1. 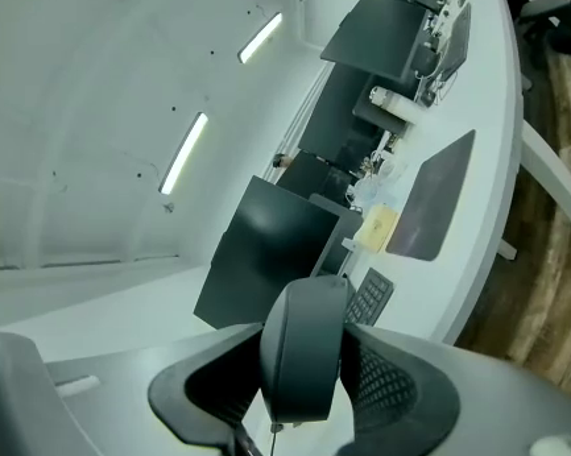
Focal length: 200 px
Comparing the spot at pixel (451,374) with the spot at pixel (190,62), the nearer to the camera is the spot at pixel (451,374).
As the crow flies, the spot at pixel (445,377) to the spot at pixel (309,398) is 0.056 meters.
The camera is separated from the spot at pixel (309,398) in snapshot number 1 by 0.071 meters.
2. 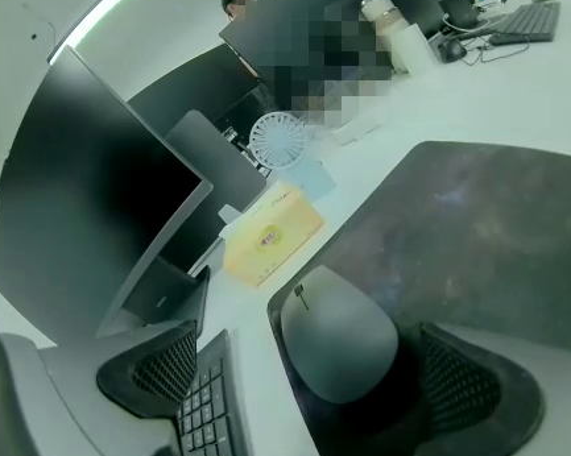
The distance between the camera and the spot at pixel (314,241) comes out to 0.216 meters.
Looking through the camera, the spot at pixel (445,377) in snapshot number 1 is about 0.043 meters away.
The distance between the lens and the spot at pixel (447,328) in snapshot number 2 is 0.056 meters.
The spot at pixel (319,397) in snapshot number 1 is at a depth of 0.071 meters.
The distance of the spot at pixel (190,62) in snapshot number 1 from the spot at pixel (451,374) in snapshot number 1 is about 3.176 meters.
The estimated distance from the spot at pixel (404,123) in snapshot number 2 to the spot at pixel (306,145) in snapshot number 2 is 0.153 meters.
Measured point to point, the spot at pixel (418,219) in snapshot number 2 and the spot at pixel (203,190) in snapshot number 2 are 0.243 meters apart.
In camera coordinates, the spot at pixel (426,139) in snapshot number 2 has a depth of 0.184 meters.
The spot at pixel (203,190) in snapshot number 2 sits 0.250 meters from the camera.
